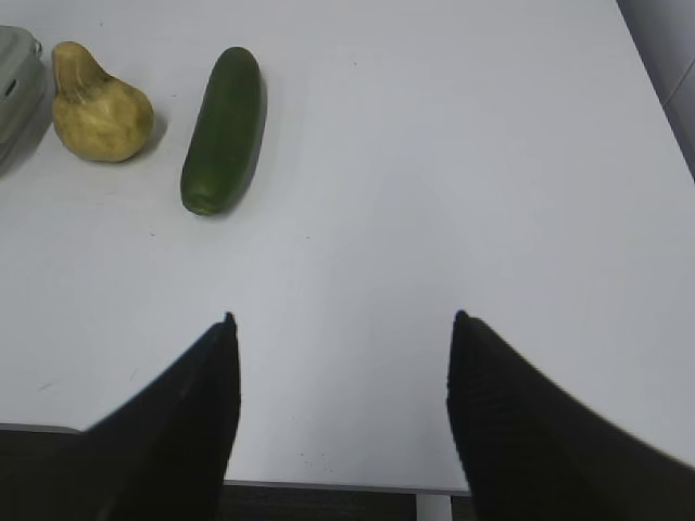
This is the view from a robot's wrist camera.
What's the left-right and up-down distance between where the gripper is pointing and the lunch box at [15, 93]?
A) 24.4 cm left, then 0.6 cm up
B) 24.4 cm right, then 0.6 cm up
A
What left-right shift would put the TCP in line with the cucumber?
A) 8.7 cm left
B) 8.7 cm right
A
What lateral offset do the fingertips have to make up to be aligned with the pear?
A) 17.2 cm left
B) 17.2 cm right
A
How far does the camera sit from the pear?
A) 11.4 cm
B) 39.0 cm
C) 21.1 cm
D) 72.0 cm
B
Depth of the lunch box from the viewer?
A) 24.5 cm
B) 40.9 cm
B
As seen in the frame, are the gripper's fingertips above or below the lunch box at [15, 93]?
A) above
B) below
B
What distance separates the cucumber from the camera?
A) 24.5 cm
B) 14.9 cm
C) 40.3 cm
C
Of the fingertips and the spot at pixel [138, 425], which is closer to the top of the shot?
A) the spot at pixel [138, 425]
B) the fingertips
B
